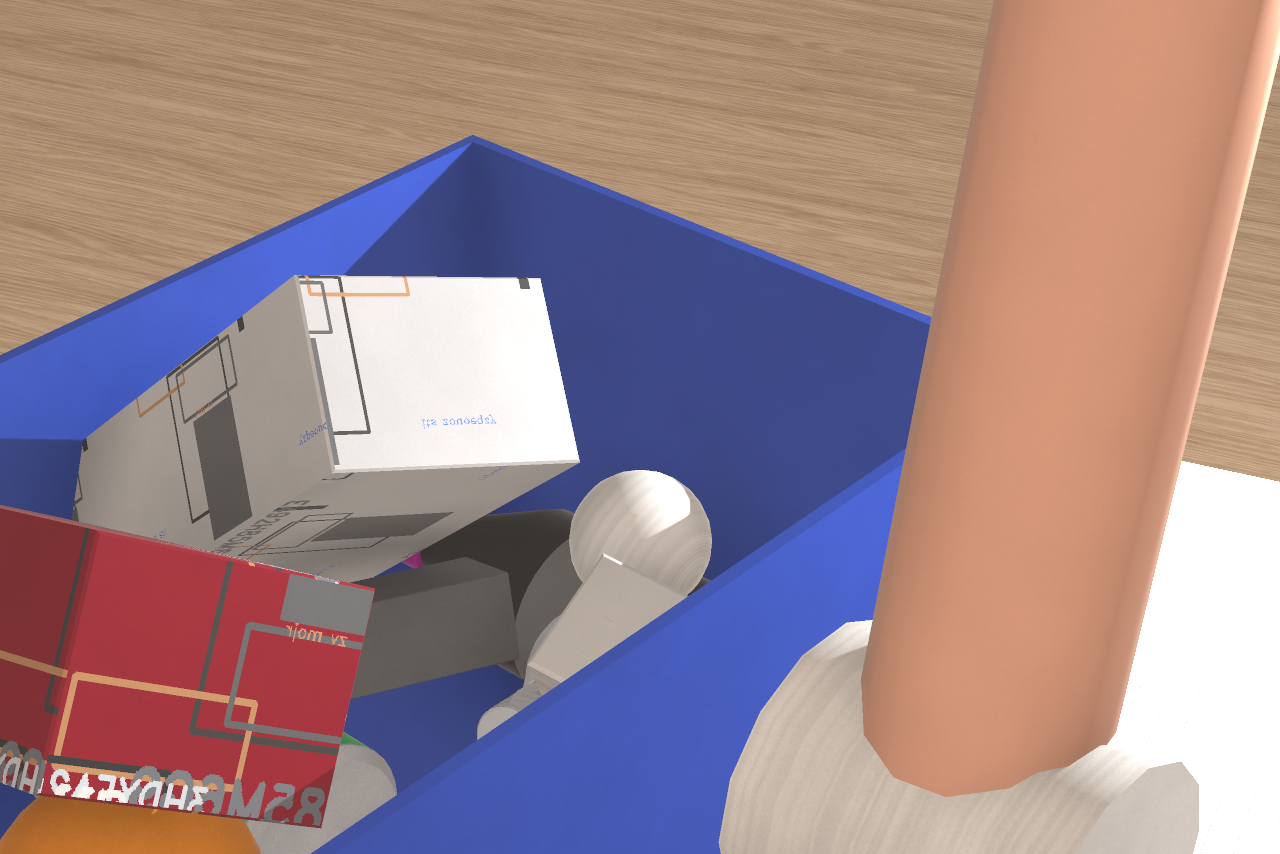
**Question:** How far is the ball at pixel <643, 528> from where the picture was taken?
[A] 1810 millimetres
[B] 798 millimetres
[C] 1202 millimetres
**Answer:** B

**Question:** How distant is the box at pixel <340, 425> from the ball at pixel <643, 528>?
[A] 29 millimetres
[B] 117 millimetres
[C] 73 millimetres
[D] 46 millimetres
**Answer:** B

**Question:** What is the depth value of the point at <18, 32>?
[A] 4791 millimetres
[B] 1950 millimetres
[C] 3057 millimetres
**Answer:** C

**Question:** Check: the point at <363, 468> nearer than 400 millimetres to camera?
[A] Yes
[B] No
**Answer:** B

**Question:** Determine whether the point at <846, 469> is positioned farther from the camera than the box at pixel <340, 425>.
[A] No
[B] Yes
**Answer:** B

